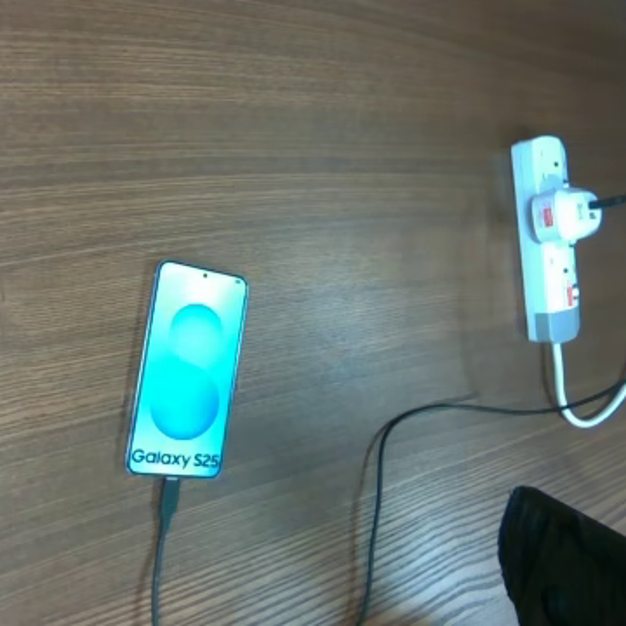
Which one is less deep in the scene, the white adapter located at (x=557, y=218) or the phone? the phone
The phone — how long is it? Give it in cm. 14.4 centimeters
